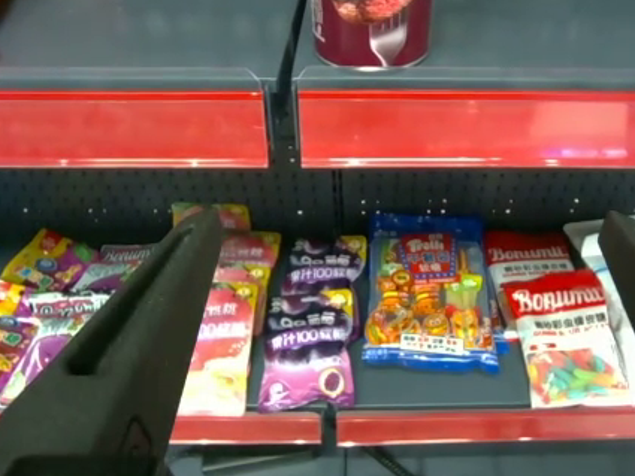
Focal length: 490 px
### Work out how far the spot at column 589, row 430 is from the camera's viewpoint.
0.539m

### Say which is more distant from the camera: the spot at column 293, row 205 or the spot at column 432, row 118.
the spot at column 293, row 205

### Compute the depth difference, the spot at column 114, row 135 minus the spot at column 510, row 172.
-0.391m

